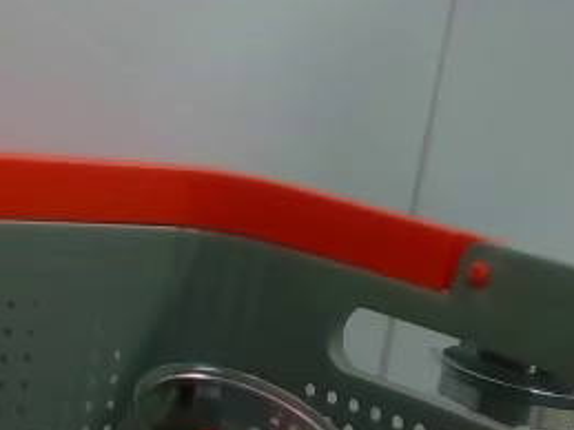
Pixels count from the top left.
Operator: How far off is the point at (353, 291) from whoever took this picture?
A) 1.066 m
B) 0.512 m
Robot: B
Operator: Range to the point at (521, 284)?
A) 0.255 m
B) 0.468 m
Robot: B
Operator: Judge whether the point at (47, 227) lies more than 0.87 m away from the camera.
A) No
B) Yes
Robot: A
Operator: Between the point at (116, 65) and the point at (380, 138), what's the distance?
A) 0.181 m
B) 0.330 m
Robot: A
Operator: Is the point at (116, 65) in excess of 0.26 m from the lens?
A) Yes
B) No
Robot: A
